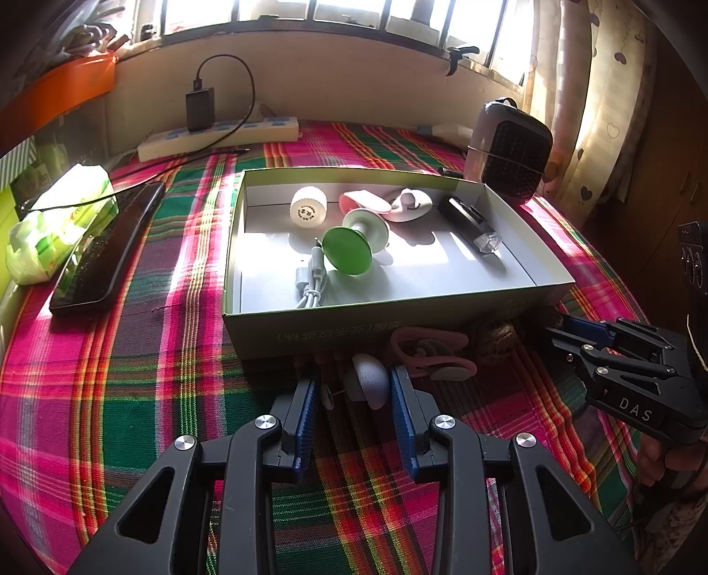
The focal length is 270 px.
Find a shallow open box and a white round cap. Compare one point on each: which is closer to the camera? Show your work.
Shallow open box: at (390, 319), depth ≈ 12.7 cm
White round cap: at (308, 206), depth ≈ 18.6 cm
Comparison: 12.7 < 18.6
Answer: shallow open box
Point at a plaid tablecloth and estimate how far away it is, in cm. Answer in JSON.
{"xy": [132, 354], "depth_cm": 11.5}
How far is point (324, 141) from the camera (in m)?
0.366
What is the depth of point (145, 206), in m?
0.182
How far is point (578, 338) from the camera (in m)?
0.125
